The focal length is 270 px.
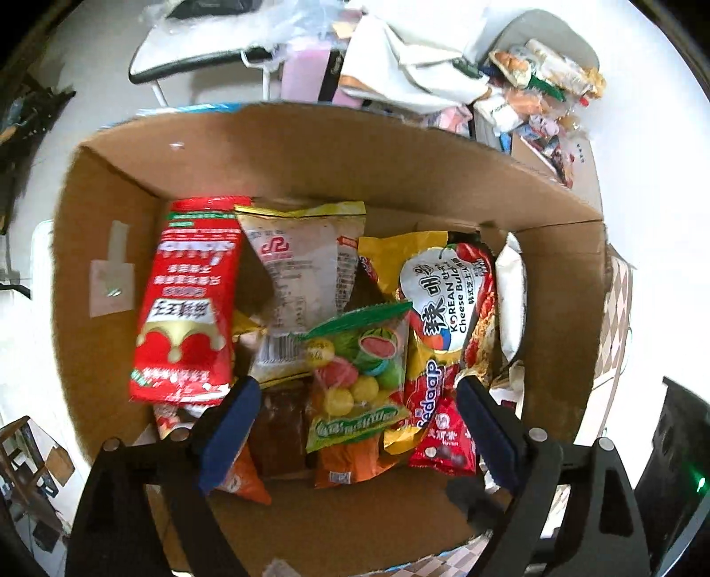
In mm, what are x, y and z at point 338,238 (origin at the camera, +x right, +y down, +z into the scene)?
(-11, -37, 162)

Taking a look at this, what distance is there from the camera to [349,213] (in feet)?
0.579

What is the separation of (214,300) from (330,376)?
0.240 ft

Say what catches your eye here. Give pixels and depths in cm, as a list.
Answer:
- orange pack [351, 466]: 17.8 cm
- brown pack [280, 440]: 17.7 cm
- noodle pack [444, 311]: 17.3 cm
- box [311, 178]: 13.7 cm

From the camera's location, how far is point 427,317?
16.8 cm

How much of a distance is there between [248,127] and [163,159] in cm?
5.0

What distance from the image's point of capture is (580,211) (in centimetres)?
13.8

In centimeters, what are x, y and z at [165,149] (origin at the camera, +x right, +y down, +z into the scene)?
(-8.3, -6.6, 8.3)

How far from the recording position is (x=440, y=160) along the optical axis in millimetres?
110

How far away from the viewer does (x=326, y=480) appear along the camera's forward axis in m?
0.186

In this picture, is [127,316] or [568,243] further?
[568,243]

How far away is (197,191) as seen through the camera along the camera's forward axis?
0.140 meters

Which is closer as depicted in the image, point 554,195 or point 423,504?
point 554,195

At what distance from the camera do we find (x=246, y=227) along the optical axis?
0.143 m

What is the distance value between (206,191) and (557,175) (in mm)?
901

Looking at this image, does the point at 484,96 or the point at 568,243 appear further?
the point at 484,96

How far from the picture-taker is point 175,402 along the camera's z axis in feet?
0.347

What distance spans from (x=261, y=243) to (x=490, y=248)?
194 millimetres
